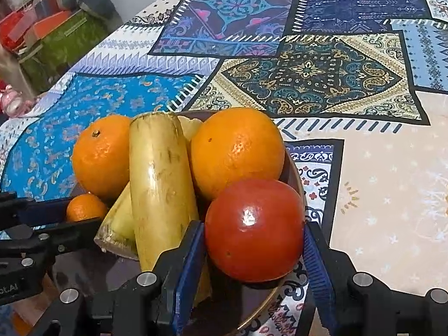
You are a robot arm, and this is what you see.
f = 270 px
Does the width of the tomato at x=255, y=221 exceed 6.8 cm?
no

